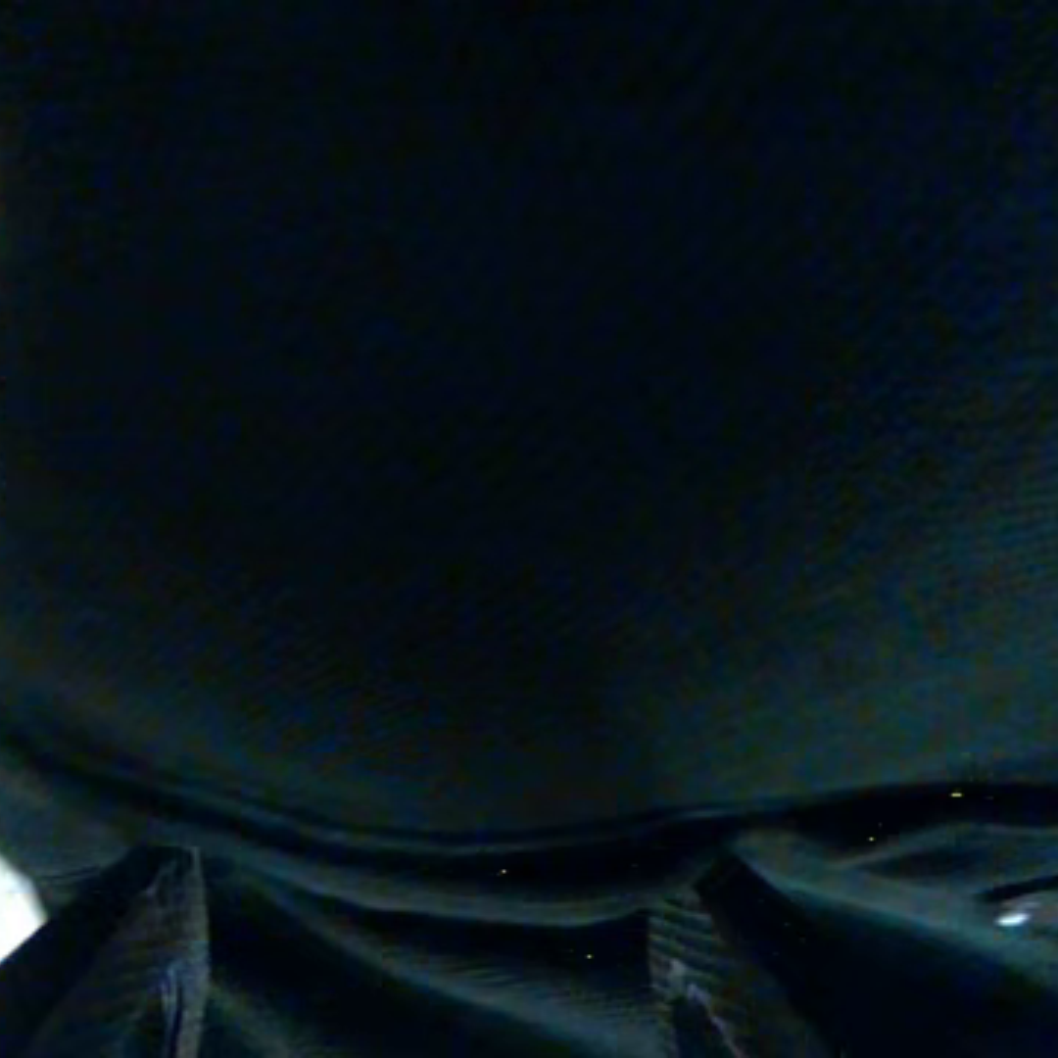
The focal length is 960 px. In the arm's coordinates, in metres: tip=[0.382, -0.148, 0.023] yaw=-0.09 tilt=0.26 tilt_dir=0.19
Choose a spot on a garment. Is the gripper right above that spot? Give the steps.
Garment: at (674, 395)
Going straight down, the gripper lands at: (373, 714)
Gap right in the picture ≈ 0.038 m
Gap up in the picture ≈ 0.039 m
Picture right, in the arm's axes = (cos(yaw), sin(yaw)) = (cos(-0.09), sin(-0.09)) = (0.996, -0.090)
Picture up, in the arm's axes = (-sin(yaw), cos(yaw)) = (0.090, 0.996)
Move = gap right · picture right + gap up · picture up = 0.038 · (0.996, -0.090) + 0.039 · (0.090, 0.996) = (0.041, 0.035) m
New position = tip + move = (0.382, -0.148) + (0.041, 0.035) = (0.423, -0.113) m
Distance to move = √(0.041² + 0.035²) = 0.054 m
Lined up (within 0.02 m)? 0.054 ≥ 0.02, so no
